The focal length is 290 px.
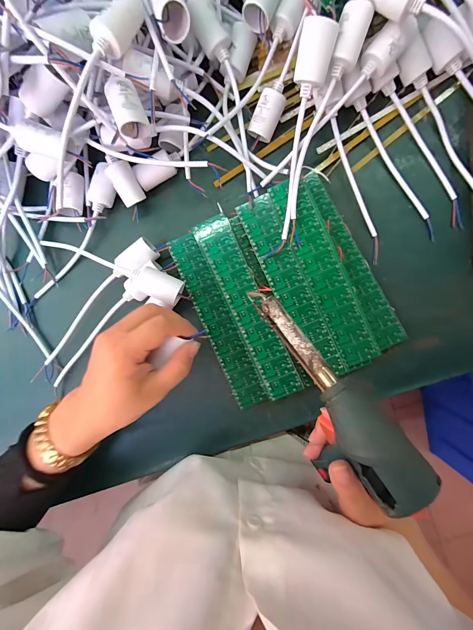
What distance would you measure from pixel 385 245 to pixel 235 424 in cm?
27.0

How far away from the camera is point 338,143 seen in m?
0.316

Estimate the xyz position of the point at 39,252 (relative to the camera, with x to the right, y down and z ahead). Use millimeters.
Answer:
(-232, -73, 345)

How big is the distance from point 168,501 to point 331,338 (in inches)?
8.43

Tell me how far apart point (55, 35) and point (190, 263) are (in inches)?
8.43

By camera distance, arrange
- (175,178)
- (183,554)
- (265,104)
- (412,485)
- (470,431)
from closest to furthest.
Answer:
1. (412,485)
2. (183,554)
3. (265,104)
4. (175,178)
5. (470,431)

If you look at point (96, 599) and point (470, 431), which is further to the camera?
point (470, 431)

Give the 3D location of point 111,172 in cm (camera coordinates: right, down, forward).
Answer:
(-13.4, -15.3, 31.3)

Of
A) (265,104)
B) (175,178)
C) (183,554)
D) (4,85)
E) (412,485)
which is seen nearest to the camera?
(412,485)

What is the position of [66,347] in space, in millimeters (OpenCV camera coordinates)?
(-208, 39, 357)

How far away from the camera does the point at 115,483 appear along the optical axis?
1.113 ft

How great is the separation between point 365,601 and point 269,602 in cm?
6.0

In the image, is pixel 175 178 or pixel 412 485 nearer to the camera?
pixel 412 485

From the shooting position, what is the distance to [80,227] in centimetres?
34.1

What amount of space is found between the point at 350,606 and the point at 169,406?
253 millimetres

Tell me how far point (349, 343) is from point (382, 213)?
0.497 ft

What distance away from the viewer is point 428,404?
39.87 inches

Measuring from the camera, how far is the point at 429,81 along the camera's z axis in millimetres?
315

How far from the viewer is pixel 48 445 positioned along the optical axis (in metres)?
0.250

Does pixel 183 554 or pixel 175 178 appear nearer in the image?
pixel 183 554

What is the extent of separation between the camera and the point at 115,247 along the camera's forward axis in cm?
34.6

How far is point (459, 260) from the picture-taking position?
327mm

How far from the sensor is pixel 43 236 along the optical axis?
0.352m
